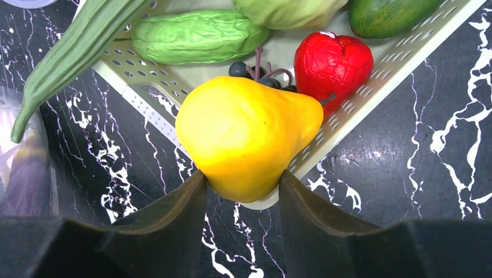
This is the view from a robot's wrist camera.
| the long ridged green pod at 105,15 lateral offset | 0.09 meters left |
| the long ridged green pod at 105,15 z distance from camera | 0.17 meters |
